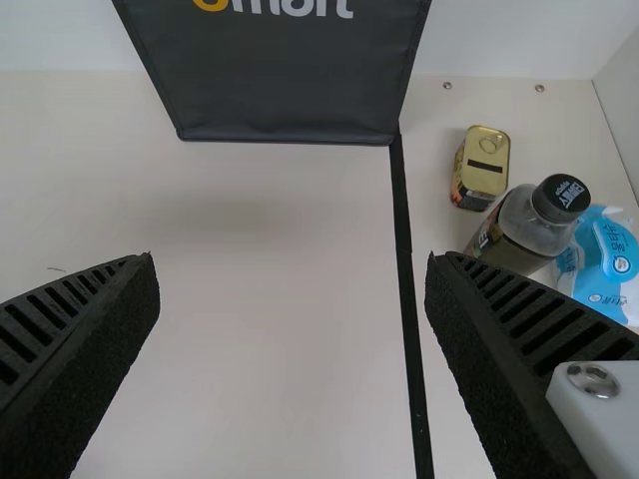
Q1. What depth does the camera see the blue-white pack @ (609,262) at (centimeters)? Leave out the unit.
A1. 40.2

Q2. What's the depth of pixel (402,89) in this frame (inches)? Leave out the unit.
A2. 17.9

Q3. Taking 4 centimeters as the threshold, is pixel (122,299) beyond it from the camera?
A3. Yes

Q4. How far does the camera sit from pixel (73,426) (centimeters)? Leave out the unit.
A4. 7.2

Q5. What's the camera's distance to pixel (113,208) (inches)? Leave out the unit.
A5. 19.3

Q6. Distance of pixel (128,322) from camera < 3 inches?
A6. No

